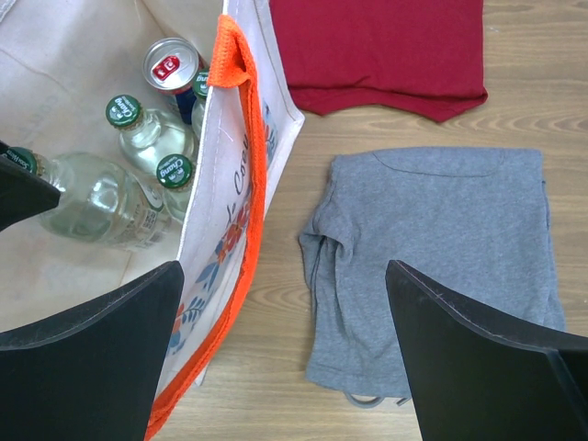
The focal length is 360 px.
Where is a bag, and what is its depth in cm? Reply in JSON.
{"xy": [72, 54], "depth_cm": 26.4}
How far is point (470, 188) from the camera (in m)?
0.397
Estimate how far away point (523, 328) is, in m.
0.077
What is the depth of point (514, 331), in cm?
7.5
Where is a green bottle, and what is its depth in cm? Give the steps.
Location: (107, 207)
Opposite edges: (78, 240), (93, 154)
Size in the image = √((93 - 78)² + (240 - 154)²) = 87 px
True size ≈ 6.4 cm
Distance from the camera = focal length · true size / size in the image = 360 · 6.4 / 87 = 26.5 cm
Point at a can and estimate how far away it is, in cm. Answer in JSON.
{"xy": [172, 63], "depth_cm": 32.0}
